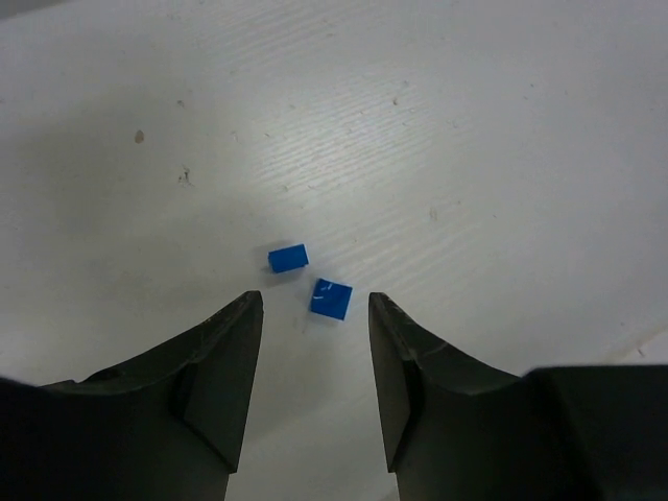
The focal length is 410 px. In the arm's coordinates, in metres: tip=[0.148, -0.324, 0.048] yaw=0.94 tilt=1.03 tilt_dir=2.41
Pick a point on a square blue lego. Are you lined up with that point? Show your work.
Square blue lego: pixel (330, 297)
Going straight down, the gripper lands at: (309, 303)
Error right in the image ≈ 0.009 m
Error up in the image ≈ 0.003 m
Image right, in the arm's axes = (cos(yaw), sin(yaw)) = (cos(0.94), sin(0.94)) = (0.590, 0.808)
Image up, in the arm's axes = (-sin(yaw), cos(yaw)) = (-0.808, 0.590)
Move = error right × image right + error up × image up = 0.009 × (0.590, 0.808) + 0.003 × (-0.808, 0.590) = (0.003, 0.009) m
Goal = tip + move = (0.148, -0.324) + (0.003, 0.009) = (0.151, -0.315) m
Length of the move = √(0.003² + 0.009²) = 0.009 m
Lined up (within 0.02 m)? 0.009 < 0.02, so yes
